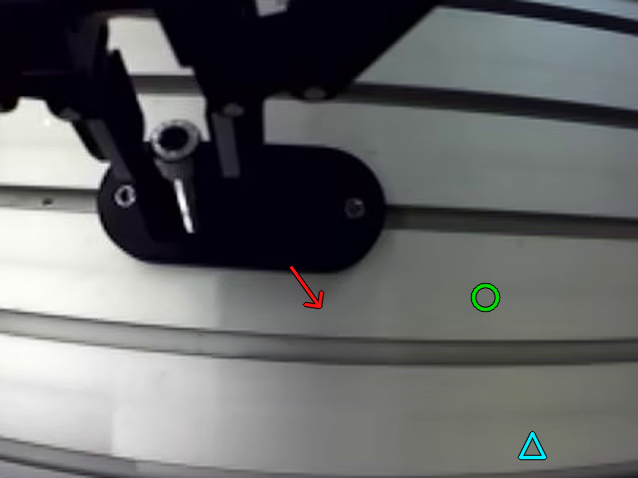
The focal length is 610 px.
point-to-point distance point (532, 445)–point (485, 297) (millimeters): 60
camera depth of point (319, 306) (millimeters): 216
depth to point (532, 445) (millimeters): 208
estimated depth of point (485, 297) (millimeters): 220
